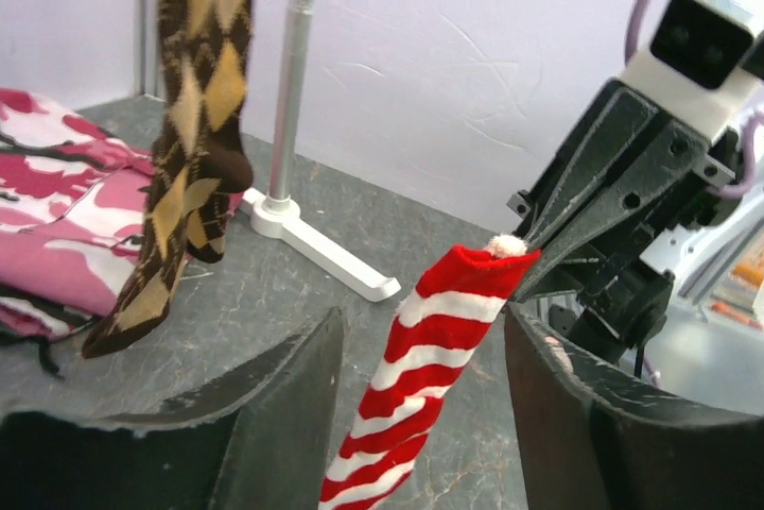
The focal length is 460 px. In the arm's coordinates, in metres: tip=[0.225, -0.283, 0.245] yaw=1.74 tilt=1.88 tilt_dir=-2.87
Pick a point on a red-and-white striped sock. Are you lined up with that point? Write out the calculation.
Red-and-white striped sock: pixel (448, 312)
Going straight down, the gripper lands: below the image
Gap right in the image: about 0.013 m
Gap up in the image: about 0.018 m
Image right, in the arm's axes = (cos(yaw), sin(yaw)) = (cos(1.74), sin(1.74)) = (-0.168, 0.986)
Image up, in the arm's axes = (-sin(yaw), cos(yaw)) = (-0.986, -0.168)
Move = gap right * image right + gap up * image up = 0.013 * (-0.168, 0.986) + 0.018 * (-0.986, -0.168) = (-0.020, 0.010) m
Goal = tip + move = (0.225, -0.283) + (-0.020, 0.010) = (0.205, -0.273) m
Length of the move = sqrt((-0.020)^2 + 0.010^2) = 0.022 m
Lined up (within 0.02 m)? 0.022 >= 0.02, so no
